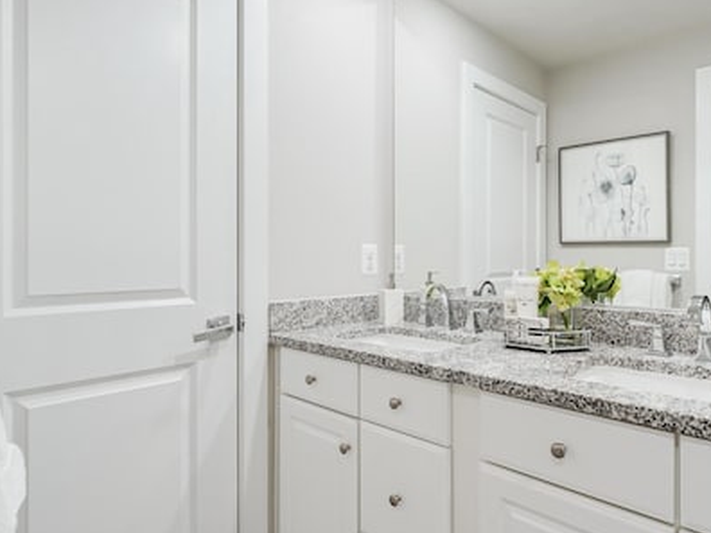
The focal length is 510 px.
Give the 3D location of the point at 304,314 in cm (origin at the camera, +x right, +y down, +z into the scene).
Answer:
(-17, 17, 184)

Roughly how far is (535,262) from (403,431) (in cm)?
74

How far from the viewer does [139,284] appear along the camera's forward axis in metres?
1.46

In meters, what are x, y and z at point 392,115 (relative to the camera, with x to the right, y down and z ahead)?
(0.16, -0.62, 2.10)

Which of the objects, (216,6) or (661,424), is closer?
(661,424)

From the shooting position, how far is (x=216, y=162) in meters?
1.61

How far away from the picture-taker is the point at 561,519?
0.98 m

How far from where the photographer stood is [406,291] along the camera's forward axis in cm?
208

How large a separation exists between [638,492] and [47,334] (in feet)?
4.43

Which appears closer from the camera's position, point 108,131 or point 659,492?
point 659,492

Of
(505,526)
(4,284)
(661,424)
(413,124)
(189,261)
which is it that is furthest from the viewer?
(413,124)

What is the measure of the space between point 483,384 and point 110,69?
4.12 feet

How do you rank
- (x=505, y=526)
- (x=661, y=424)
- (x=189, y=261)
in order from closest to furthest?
(x=661, y=424) → (x=505, y=526) → (x=189, y=261)

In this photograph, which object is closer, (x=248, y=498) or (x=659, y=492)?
(x=659, y=492)

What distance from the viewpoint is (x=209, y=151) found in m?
1.59

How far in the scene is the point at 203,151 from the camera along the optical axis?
158cm

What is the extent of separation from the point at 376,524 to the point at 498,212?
1087mm

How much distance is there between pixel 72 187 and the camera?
135cm

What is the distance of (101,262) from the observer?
1.40 metres

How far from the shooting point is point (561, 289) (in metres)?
1.45

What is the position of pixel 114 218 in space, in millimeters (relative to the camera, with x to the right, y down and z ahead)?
(-639, -130, 1418)

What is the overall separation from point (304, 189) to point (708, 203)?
1248 millimetres

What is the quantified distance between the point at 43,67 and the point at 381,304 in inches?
50.6
